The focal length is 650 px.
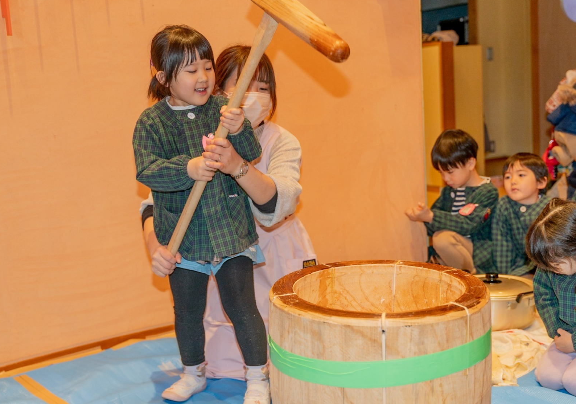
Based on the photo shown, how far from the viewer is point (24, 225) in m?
2.12

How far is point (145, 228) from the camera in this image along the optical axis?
188 cm

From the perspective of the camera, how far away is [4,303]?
83.0 inches

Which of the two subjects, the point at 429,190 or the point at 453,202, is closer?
the point at 453,202

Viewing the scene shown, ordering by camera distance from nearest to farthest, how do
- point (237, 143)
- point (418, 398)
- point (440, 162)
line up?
point (418, 398) → point (237, 143) → point (440, 162)

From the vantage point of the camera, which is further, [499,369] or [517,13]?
[517,13]

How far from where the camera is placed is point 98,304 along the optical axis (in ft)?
7.49

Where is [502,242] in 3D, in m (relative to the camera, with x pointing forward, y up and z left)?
(2.70, -0.16, -0.88)

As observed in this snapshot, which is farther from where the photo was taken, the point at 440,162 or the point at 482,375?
the point at 440,162

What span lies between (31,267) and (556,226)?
5.34ft

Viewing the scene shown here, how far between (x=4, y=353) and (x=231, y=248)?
98 centimetres

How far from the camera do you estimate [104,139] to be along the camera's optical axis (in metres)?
2.24

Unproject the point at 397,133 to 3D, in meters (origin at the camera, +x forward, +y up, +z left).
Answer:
(2.92, 0.31, -0.49)

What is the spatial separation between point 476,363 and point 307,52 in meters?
1.79

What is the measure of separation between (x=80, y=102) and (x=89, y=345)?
854mm

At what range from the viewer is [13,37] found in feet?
6.69

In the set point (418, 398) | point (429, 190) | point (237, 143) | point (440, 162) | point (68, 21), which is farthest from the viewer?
point (429, 190)

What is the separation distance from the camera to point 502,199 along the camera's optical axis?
2.75 metres

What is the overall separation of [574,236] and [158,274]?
3.61ft

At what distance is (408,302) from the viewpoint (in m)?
1.35

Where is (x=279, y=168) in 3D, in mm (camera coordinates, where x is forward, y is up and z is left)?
(1901, 96, 26)

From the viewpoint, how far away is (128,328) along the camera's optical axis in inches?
93.0

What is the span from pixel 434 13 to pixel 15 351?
516 cm
